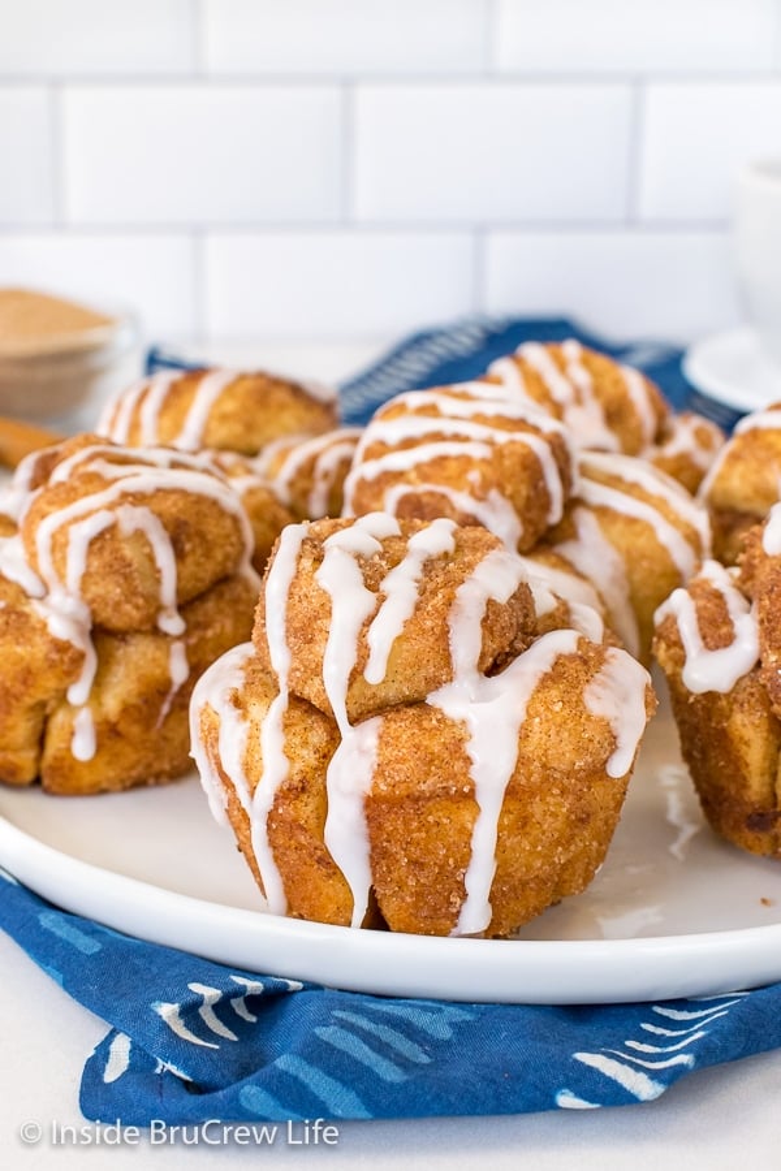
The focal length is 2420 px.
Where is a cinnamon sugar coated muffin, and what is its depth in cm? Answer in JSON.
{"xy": [418, 731], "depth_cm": 39.1}
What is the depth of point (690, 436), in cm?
50.5
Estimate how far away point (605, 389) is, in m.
0.495
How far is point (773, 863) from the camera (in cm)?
42.1
